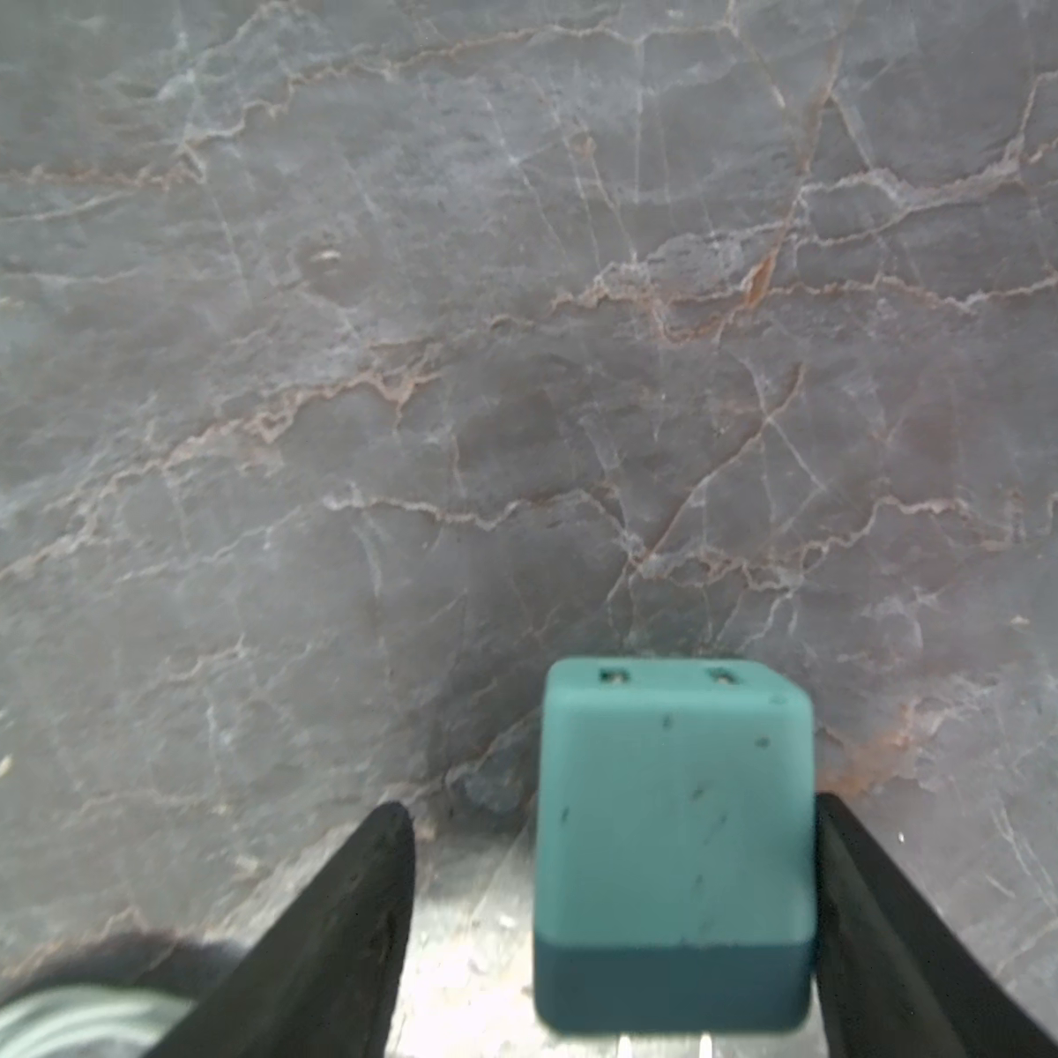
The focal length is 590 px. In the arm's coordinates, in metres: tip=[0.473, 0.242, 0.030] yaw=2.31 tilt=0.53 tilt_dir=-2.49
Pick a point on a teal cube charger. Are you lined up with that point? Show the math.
Teal cube charger: pixel (673, 825)
Where the gripper would land: (602, 850)
Error right in the picture ≈ 0.009 m
Error up in the picture ≈ 0.010 m
Picture right, in the arm's axes = (cos(yaw), sin(yaw)) = (cos(2.31), sin(2.31)) = (-0.674, 0.739)
Picture up, in the arm's axes = (-sin(yaw), cos(yaw)) = (-0.739, -0.674)
Move = error right × picture right + error up × picture up = 0.009 × (-0.674, 0.739) + 0.010 × (-0.739, -0.674) = (-0.013, 0.000) m
New position = tip + move = (0.473, 0.242) + (-0.013, 0.000) = (0.460, 0.242) m
Length of the move = √((-0.013)² + 0.000²) = 0.013 m
Lined up (within 0.02 m)? 0.013 < 0.02, so yes
